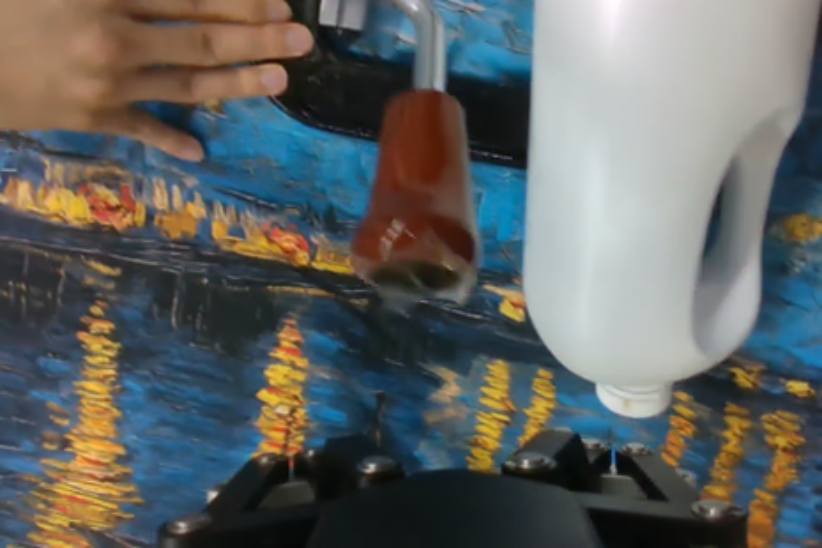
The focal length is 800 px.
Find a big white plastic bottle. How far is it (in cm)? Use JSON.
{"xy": [658, 142], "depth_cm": 33.5}
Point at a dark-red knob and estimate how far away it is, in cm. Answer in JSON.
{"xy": [416, 193], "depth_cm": 24.6}
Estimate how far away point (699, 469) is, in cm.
49.6
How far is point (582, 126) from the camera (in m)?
0.34
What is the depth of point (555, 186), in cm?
36.2
